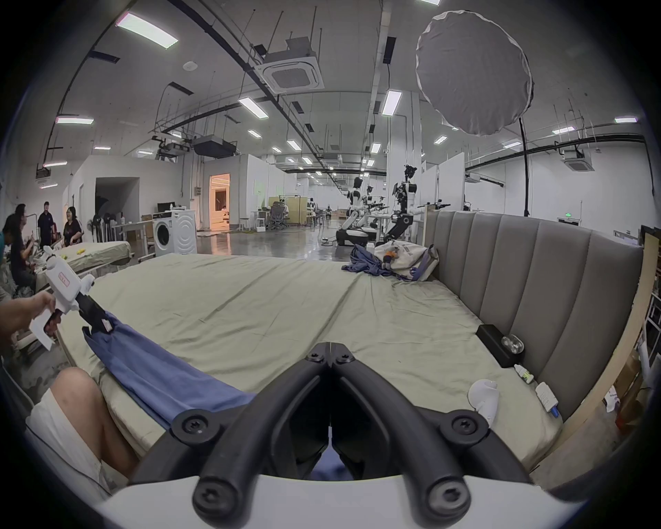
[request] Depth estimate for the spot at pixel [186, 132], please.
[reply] Its depth is about 5.01 metres.
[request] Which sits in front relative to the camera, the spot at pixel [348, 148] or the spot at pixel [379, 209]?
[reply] The nearer one is the spot at pixel [379, 209].
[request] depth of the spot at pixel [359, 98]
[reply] Estimated at 4.96 metres.
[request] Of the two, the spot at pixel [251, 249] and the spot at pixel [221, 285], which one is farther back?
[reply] The spot at pixel [251, 249] is more distant.
